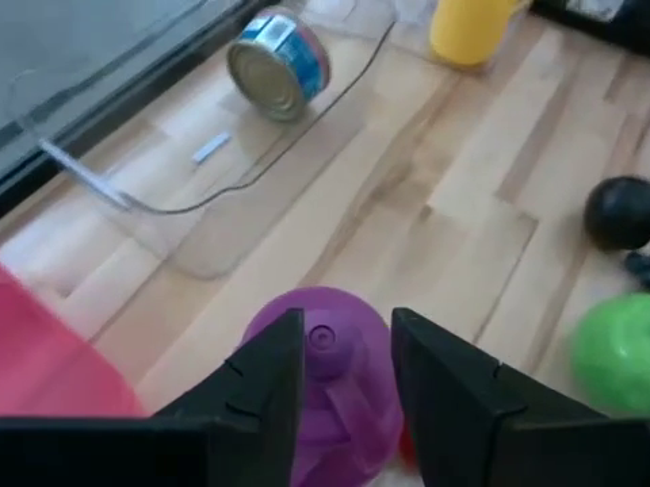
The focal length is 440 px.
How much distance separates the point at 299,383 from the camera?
0.090 meters

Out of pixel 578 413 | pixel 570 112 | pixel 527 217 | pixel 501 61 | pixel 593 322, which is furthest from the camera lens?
pixel 501 61

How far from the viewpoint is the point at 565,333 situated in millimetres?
324

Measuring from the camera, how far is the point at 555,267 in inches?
13.87

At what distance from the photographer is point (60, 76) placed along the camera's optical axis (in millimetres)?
412

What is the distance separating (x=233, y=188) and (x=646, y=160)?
38.3cm

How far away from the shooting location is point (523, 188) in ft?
1.282

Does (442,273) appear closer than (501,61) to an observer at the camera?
Yes

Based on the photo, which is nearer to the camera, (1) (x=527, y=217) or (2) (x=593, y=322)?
(2) (x=593, y=322)

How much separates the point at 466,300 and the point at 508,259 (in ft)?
0.179

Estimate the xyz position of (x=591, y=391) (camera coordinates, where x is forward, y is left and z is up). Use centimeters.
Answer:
(27.8, -16.7, -9.3)

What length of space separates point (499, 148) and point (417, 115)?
8.2cm

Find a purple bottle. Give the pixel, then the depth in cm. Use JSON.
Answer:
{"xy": [328, 386], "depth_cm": 11.3}

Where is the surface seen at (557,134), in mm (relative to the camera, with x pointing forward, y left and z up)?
(427, -223, 105)

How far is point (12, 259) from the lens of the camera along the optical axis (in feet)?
1.071

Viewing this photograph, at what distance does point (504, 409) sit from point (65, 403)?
0.300 metres

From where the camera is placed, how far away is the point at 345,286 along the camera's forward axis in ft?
1.092

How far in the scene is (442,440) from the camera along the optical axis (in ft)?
0.257
